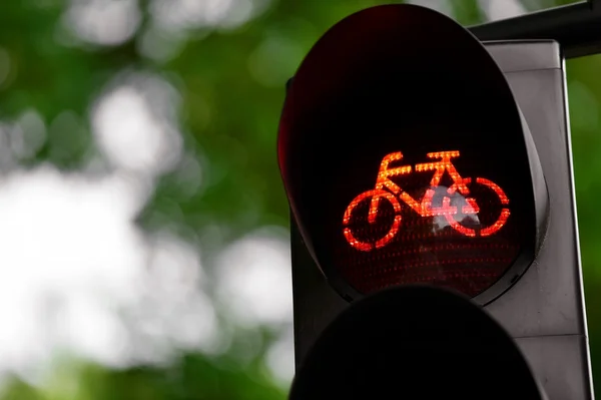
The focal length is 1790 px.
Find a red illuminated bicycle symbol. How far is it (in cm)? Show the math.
Position in the image: (425, 202)
Endpoints: (347, 208), (503, 191)
Apparent span = sqrt((503 - 347)**2 + (208 - 191)**2) = 157 px
True span ~ 15.0 cm
Depth = focal length * true span / apparent span = 1790 * 15.0 / 157 = 171.0 cm
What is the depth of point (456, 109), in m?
1.749
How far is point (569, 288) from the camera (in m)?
1.683
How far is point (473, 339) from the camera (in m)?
1.528
